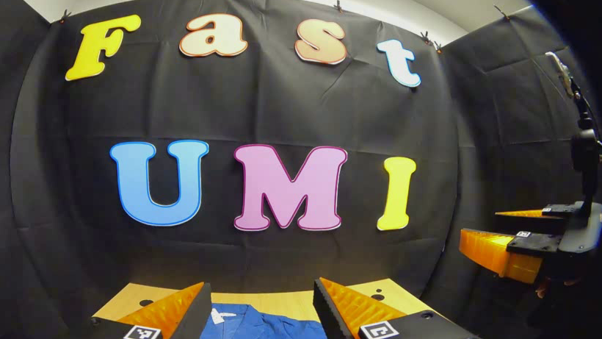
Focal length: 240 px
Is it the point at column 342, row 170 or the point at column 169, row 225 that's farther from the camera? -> The point at column 342, row 170 is deeper.
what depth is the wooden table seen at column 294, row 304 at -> I'd estimate 69.2 centimeters.
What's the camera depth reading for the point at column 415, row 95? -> That's 86.1 centimeters.
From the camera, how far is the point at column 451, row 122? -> 89.3 centimeters, roughly.
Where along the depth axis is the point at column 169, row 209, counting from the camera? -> That's 65.1 centimeters.
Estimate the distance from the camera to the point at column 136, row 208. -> 62.5 centimeters.
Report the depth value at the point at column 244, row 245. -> Roughly 73.4 centimeters from the viewpoint.
